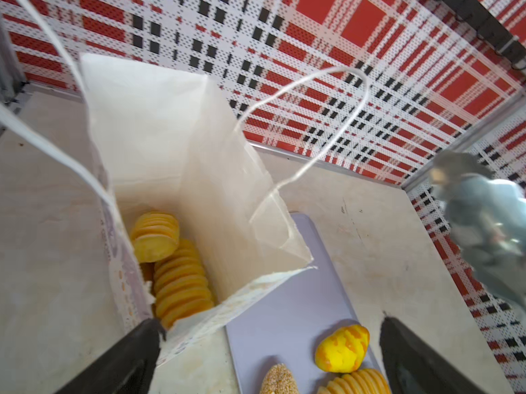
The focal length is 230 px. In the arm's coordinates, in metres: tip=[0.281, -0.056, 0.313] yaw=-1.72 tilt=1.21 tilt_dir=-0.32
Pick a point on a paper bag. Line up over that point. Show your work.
Paper bag: pixel (180, 165)
Spot straight below the gripper: (174, 388)
Error right in the image ≈ -0.069 m (as if seen from straight overhead; perspective puts the point's pixel right of the landing spot)
Error up in the image ≈ 0.236 m
Image right, in the arm's axes = (cos(yaw), sin(yaw)) = (cos(-1.72), sin(-1.72)) = (-0.149, -0.989)
Image up, in the arm's axes = (-sin(yaw), cos(yaw)) = (0.989, -0.149)
Move = error right × image right + error up × image up = -0.069 × (-0.149, -0.989) + 0.236 × (0.989, -0.149) = (0.244, 0.033) m
Target = tip + move = (0.281, -0.056) + (0.244, 0.033) = (0.525, -0.023) m
Length of the move = √(0.244² + 0.033²) = 0.246 m
Lined up before the move (within 0.02 m)? 0.246 ≥ 0.02, so no
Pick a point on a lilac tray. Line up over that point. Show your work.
Lilac tray: pixel (277, 332)
Spot straight below the gripper: (174, 388)
Error right in the image ≈ 0.153 m
Error up in the image ≈ 0.076 m
Image right, in the arm's axes = (cos(yaw), sin(yaw)) = (cos(-1.72), sin(-1.72)) = (-0.149, -0.989)
Image up, in the arm's axes = (-sin(yaw), cos(yaw)) = (0.989, -0.149)
Move = error right × image right + error up × image up = 0.153 × (-0.149, -0.989) + 0.076 × (0.989, -0.149) = (0.052, -0.163) m
Target = tip + move = (0.281, -0.056) + (0.052, -0.163) = (0.333, -0.219) m
Length of the move = √(0.052² + (-0.163)²) = 0.171 m
Lined up before the move (within 0.02 m)? 0.171 ≥ 0.02, so no
